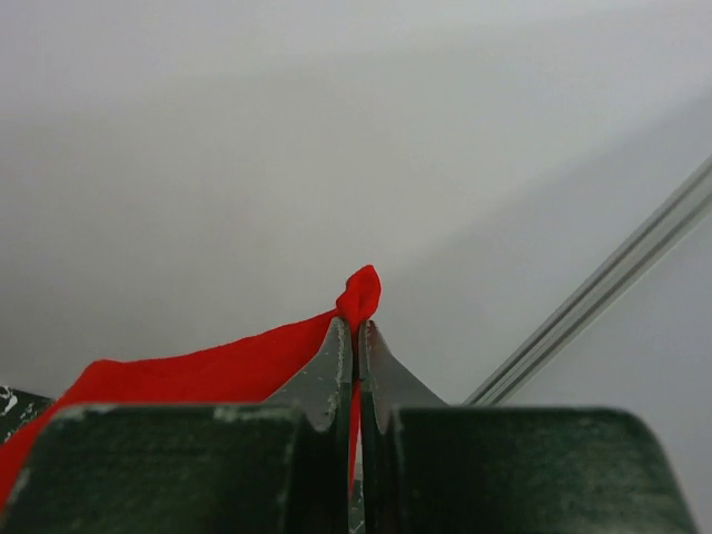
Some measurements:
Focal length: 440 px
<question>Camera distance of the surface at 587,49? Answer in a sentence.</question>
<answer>From the viewpoint of this photo, the surface at 587,49 is 15.7in away.</answer>
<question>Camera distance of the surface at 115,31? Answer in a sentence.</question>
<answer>From the viewpoint of this photo, the surface at 115,31 is 14.9in away.</answer>
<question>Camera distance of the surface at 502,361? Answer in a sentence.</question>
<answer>From the viewpoint of this photo, the surface at 502,361 is 25.1in away.</answer>
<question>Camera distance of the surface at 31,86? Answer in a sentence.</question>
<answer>From the viewpoint of this photo, the surface at 31,86 is 15.7in away.</answer>
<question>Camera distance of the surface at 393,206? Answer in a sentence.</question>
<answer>From the viewpoint of this photo, the surface at 393,206 is 19.1in away.</answer>
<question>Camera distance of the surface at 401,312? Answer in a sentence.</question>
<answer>From the viewpoint of this photo, the surface at 401,312 is 22.7in away.</answer>
